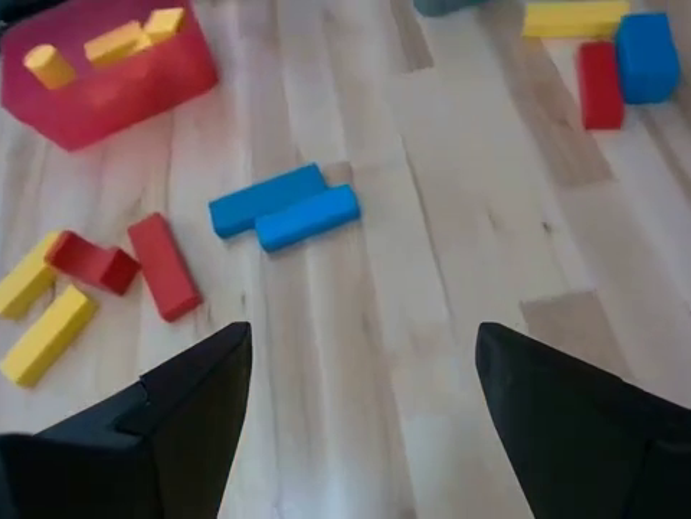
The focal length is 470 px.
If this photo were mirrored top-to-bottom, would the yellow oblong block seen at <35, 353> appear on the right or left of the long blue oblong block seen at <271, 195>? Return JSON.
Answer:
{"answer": "left"}
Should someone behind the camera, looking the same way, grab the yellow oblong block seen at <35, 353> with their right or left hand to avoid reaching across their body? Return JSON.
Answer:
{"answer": "left"}
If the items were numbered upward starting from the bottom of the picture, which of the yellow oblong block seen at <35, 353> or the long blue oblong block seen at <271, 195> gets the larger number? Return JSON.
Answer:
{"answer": "the long blue oblong block"}
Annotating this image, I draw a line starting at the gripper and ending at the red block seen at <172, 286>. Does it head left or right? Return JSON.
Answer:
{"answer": "left"}
